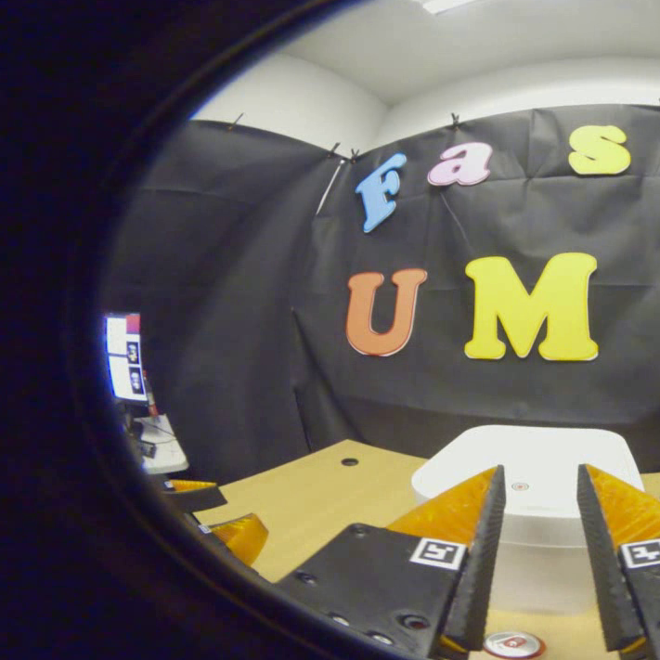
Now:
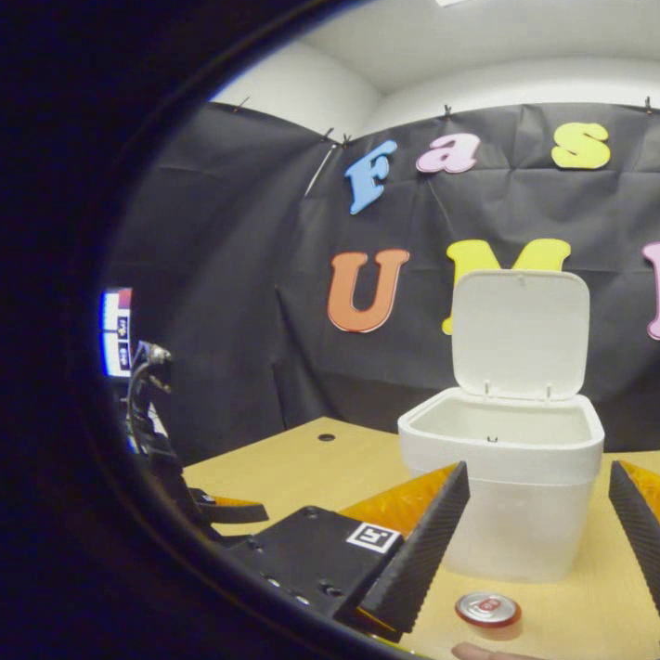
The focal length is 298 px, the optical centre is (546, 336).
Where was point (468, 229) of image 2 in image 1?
[487, 245]
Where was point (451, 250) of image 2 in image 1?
[470, 268]
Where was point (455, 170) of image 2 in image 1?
[468, 182]
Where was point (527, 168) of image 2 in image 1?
[544, 177]
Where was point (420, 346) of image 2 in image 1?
[443, 369]
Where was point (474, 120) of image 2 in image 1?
[484, 128]
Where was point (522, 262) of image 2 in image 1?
[545, 278]
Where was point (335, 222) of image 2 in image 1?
[349, 241]
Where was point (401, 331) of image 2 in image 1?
[423, 354]
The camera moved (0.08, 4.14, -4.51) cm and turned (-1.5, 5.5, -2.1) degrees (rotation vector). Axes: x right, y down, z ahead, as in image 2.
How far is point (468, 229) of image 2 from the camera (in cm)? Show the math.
In image 1: (487, 245)
Lens distortion: too large to triangulate
Estimated depth ≈ 82.3 cm
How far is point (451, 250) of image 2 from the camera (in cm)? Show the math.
In image 1: (470, 268)
Lens distortion: too large to triangulate
Estimated depth ≈ 81.9 cm
